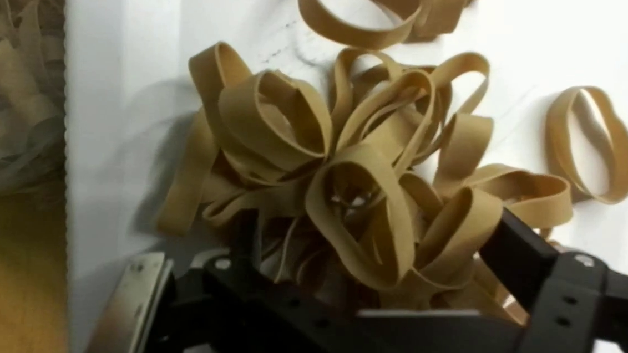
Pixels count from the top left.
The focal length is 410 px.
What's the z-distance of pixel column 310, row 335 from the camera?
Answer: 79 mm
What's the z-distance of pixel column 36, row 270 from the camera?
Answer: 322 mm
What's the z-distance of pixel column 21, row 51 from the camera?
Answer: 171 mm
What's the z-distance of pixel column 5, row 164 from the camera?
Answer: 180 mm
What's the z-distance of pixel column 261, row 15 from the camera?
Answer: 165 mm
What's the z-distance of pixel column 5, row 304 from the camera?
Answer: 322 mm
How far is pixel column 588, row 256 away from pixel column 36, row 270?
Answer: 369 mm
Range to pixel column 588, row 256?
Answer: 116 mm
